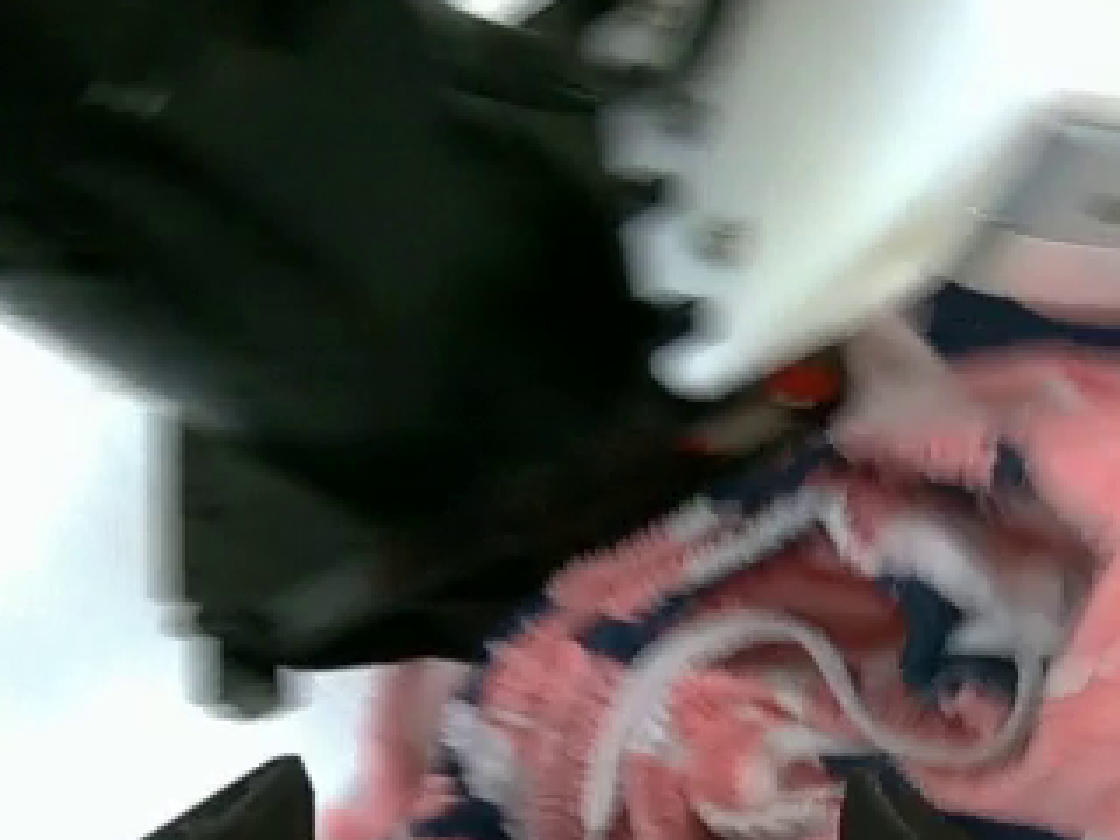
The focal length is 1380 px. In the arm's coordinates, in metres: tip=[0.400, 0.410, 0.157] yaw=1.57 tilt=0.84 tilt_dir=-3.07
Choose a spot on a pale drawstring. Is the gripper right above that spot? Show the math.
Pale drawstring: pixel (827, 670)
Going straight down, the gripper lands at: (626, 701)
Gap right in the image ≈ 0.036 m
Gap up in the image ≈ 0.006 m
Image right, in the arm's axes = (cos(yaw), sin(yaw)) = (cos(1.57), sin(1.57)) = (0.001, 1.000)
Image up, in the arm's axes = (-sin(yaw), cos(yaw)) = (-1.000, 0.001)
Move = gap right * image right + gap up * image up = 0.036 * (0.001, 1.000) + 0.006 * (-1.000, 0.001) = (-0.006, 0.036) m
Goal = tip + move = (0.400, 0.410) + (-0.006, 0.036) = (0.394, 0.446) m
Length of the move = sqrt((-0.006)^2 + 0.036^2) = 0.036 m
Lined up (within 0.02 m)? 0.036 >= 0.02, so no
